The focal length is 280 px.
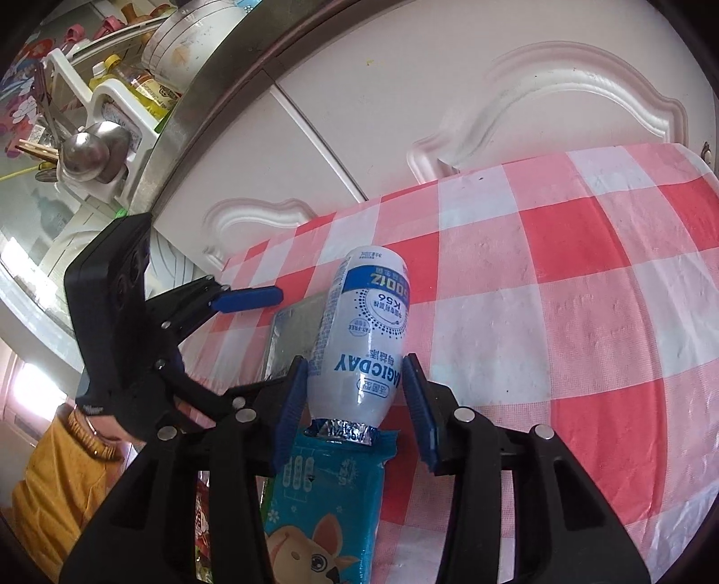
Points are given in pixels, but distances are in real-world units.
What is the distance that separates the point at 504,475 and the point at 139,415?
0.562 feet

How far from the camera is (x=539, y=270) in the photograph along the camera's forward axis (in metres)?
0.12

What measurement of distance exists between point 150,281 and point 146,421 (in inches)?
19.92

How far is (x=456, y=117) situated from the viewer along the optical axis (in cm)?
16.7

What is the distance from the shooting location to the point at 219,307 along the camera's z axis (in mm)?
203

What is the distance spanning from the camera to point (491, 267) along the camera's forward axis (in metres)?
0.13

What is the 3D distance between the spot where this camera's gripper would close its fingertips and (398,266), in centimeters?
5.3

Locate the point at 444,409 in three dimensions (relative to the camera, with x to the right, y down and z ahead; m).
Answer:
(0.029, 0.038, 0.080)

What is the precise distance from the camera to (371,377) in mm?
101

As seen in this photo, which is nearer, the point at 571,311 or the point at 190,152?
the point at 571,311

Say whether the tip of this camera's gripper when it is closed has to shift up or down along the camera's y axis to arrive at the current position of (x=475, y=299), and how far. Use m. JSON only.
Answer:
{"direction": "up", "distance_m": 0.033}

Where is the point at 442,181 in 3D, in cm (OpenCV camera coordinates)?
(7.1, -9.1, 20.4)

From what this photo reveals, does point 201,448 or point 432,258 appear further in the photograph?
point 432,258

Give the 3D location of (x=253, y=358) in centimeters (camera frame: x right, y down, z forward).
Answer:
(-8.5, 5.4, 21.2)

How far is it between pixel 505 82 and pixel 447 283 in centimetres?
15.4

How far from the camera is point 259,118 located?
0.21 m

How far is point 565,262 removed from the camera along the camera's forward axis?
0.11 metres

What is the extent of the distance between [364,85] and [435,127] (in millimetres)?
64

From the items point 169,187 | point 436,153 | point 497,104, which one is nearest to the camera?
point 497,104

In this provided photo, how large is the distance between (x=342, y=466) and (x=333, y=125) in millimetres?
238

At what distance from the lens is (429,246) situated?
0.17m

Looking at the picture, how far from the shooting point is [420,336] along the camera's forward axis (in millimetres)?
136

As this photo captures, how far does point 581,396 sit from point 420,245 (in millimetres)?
132

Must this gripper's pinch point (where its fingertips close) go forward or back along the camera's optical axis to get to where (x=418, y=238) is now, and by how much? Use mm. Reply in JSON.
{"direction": "forward", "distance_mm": 52}

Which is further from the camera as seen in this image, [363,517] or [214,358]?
[214,358]

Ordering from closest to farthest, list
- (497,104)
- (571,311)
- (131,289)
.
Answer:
(571,311) < (131,289) < (497,104)

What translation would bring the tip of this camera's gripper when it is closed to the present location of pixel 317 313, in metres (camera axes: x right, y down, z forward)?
(-0.027, -0.023, 0.054)
